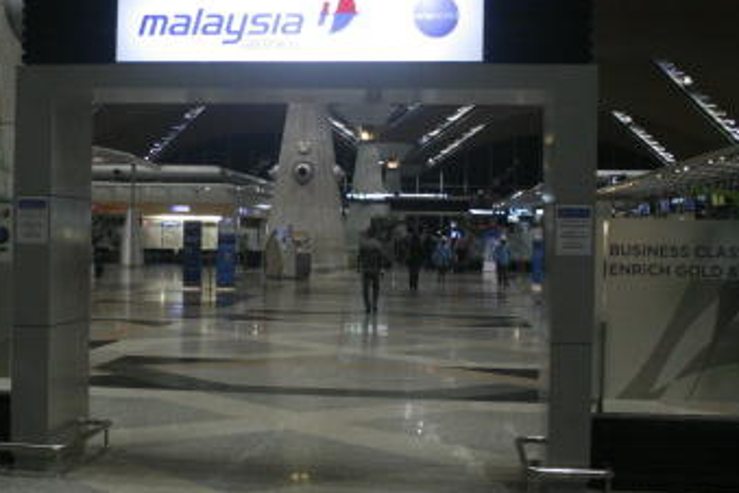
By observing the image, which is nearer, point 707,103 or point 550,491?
point 550,491

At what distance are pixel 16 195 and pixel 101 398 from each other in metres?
3.81

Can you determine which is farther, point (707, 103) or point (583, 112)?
point (707, 103)

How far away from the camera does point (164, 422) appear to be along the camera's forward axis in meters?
9.58

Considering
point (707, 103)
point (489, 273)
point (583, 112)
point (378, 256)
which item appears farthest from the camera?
point (707, 103)

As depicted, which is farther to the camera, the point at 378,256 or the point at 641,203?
the point at 641,203

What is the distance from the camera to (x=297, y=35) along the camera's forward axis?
23.9 feet

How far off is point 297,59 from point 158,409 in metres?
4.44

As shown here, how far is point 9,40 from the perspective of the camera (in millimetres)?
11262

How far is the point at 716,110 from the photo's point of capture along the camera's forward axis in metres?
59.5

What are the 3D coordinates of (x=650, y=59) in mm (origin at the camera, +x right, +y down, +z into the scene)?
(13950, -9351, 54276)

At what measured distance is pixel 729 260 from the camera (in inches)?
324

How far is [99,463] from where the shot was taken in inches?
308

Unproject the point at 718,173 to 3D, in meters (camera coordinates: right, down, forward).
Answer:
(10.64, -2.27, 33.73)

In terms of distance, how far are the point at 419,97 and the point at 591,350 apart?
217 centimetres

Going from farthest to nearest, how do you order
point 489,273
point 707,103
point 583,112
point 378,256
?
point 707,103 > point 489,273 > point 378,256 > point 583,112

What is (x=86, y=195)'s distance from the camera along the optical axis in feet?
27.6

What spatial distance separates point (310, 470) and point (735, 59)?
4304 centimetres

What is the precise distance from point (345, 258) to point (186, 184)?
9142 mm

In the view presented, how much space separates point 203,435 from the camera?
9.04m

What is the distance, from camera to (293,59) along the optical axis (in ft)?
24.0

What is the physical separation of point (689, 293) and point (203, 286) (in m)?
24.6
